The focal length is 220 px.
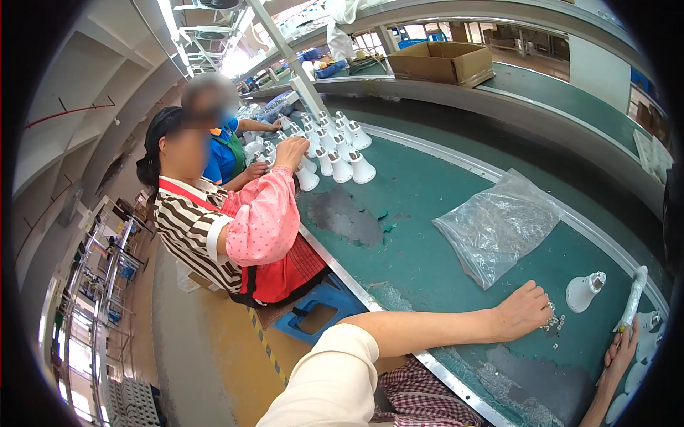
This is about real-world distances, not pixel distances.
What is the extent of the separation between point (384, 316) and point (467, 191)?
32.5 centimetres

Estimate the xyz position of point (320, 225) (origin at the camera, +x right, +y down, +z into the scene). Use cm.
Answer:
(-6.8, 1.7, 54.2)

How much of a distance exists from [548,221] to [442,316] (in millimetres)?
289

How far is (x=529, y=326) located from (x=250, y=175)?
97.4 centimetres

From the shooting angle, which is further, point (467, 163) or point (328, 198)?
point (328, 198)

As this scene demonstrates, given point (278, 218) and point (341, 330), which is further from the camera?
point (278, 218)

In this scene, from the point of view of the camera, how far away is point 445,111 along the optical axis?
2.059ft

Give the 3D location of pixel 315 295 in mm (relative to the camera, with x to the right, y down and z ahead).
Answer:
(-125, 300, 808)

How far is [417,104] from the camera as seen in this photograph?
72.8 centimetres

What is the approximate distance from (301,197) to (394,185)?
0.286 metres

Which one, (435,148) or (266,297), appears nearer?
(435,148)

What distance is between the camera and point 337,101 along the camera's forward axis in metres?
1.178

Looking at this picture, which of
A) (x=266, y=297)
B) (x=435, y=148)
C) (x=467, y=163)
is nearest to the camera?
(x=467, y=163)

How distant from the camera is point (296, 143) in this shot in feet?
1.875

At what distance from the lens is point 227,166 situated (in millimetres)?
873

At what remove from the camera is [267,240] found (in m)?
0.388

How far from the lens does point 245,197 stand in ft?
2.364

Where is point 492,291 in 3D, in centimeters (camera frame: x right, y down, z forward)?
(24.0, 12.3, 29.1)

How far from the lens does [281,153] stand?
56.5 cm

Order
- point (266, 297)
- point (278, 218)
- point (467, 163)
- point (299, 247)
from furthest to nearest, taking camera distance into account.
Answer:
point (299, 247)
point (266, 297)
point (467, 163)
point (278, 218)

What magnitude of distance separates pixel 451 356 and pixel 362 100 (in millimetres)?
1158

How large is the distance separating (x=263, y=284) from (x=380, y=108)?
0.877 metres

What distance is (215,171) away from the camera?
837 mm
